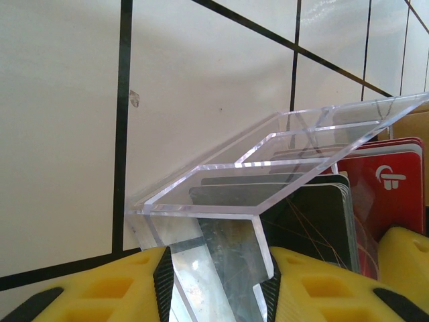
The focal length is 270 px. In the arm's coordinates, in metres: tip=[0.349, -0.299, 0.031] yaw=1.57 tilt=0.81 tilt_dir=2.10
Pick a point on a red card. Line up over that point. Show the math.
Red card: at (393, 184)
Going straight down, the gripper lands at: (217, 259)
Gap right in the image ≈ 0.051 m
Gap up in the image ≈ 0.025 m
Image right, in the arm's axes = (cos(yaw), sin(yaw)) = (cos(1.57), sin(1.57)) = (0.001, 1.000)
Image up, in the arm's axes = (-sin(yaw), cos(yaw)) = (-1.000, 0.001)
Move = gap right × image right + gap up × image up = 0.051 × (0.001, 1.000) + 0.025 × (-1.000, 0.001) = (-0.025, 0.051) m
Goal = tip + move = (0.349, -0.299) + (-0.025, 0.051) = (0.324, -0.248) m
Distance to move = √((-0.025)² + 0.051²) = 0.057 m
Lined up to begin with (within 0.02 m)? 0.057 ≥ 0.02, so no
